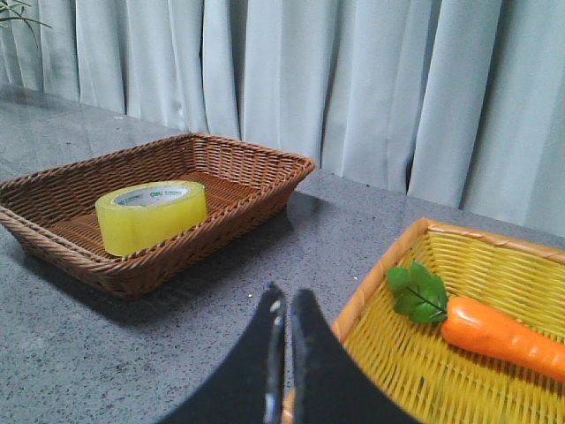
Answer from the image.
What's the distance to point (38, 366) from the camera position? 33.4 cm
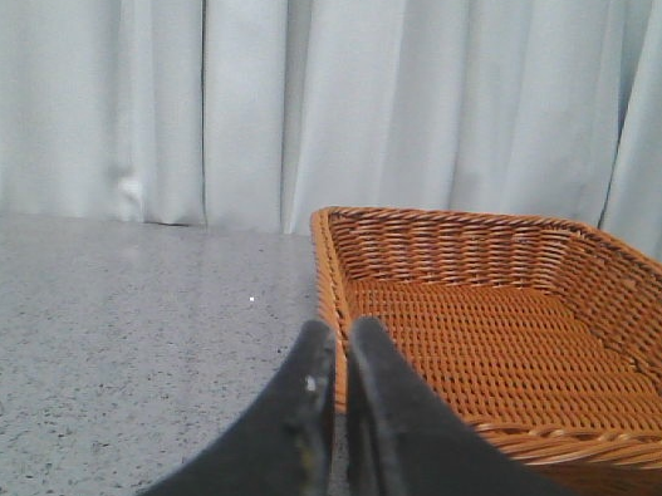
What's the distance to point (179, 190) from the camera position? 64.9 cm
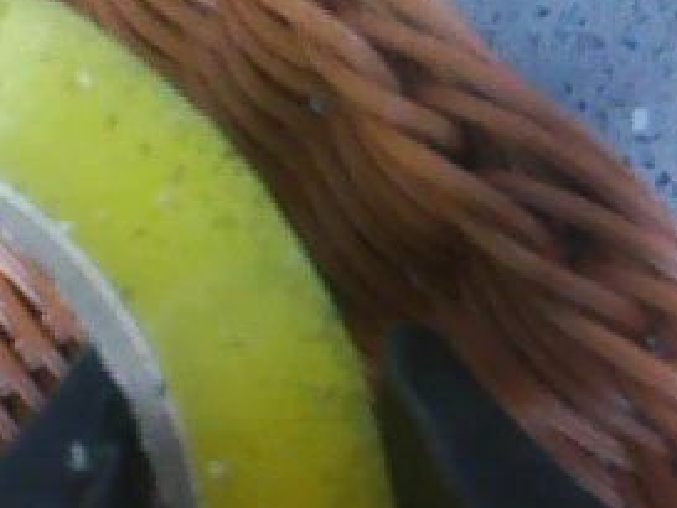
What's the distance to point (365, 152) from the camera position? 12.7 cm
